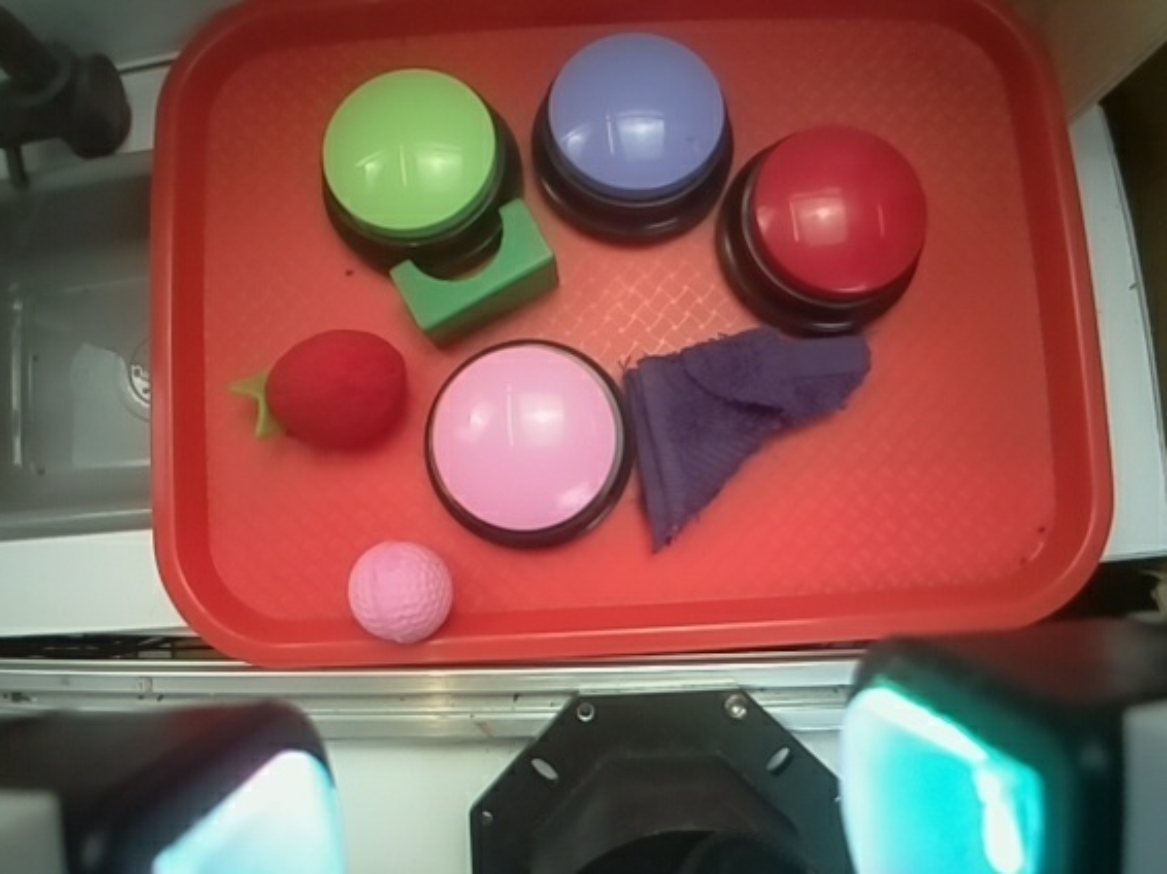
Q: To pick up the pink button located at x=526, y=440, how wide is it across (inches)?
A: Approx. 3.1in.
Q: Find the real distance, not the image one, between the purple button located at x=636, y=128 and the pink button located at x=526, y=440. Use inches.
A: Approx. 5.2in.
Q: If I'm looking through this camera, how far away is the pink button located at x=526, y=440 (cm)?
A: Approx. 26.3cm.
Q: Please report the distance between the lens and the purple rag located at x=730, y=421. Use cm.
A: Approx. 27.7cm.
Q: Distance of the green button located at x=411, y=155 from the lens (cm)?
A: Approx. 26.2cm.
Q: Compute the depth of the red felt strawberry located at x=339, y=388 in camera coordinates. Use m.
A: Approx. 0.261m.
